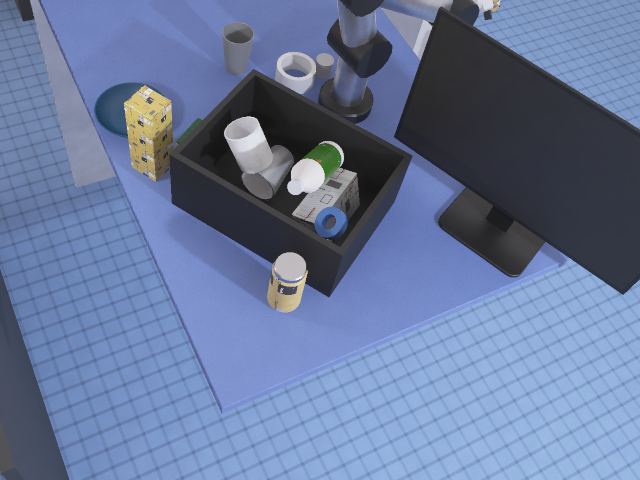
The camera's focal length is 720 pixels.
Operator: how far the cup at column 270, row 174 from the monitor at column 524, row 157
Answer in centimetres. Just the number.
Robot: 53
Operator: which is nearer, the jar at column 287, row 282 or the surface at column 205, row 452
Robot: jar at column 287, row 282
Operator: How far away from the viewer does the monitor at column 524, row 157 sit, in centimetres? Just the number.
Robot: 144
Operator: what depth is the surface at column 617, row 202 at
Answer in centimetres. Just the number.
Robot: 136
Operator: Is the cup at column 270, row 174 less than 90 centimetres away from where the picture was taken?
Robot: no
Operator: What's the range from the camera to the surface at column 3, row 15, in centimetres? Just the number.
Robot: 306
